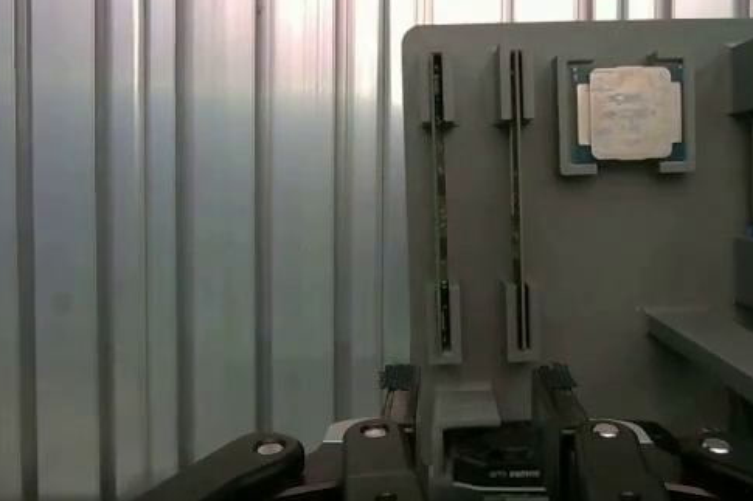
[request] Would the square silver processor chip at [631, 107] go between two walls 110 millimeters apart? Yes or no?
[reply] yes
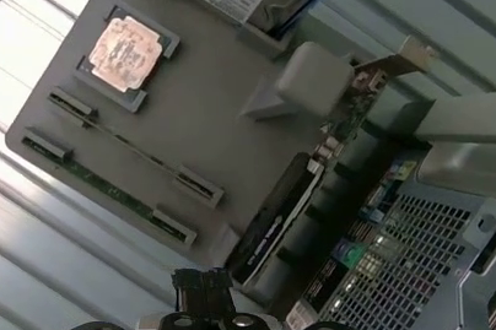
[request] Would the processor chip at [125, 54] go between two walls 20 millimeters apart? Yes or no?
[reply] no
